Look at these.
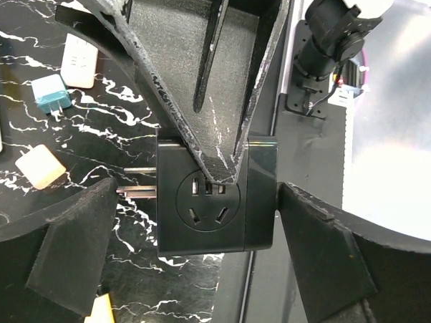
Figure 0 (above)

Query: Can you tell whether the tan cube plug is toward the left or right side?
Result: left
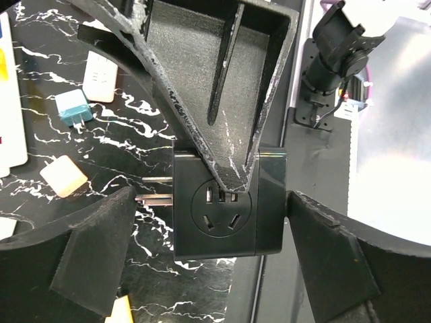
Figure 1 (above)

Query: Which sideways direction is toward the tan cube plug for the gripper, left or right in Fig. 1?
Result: left
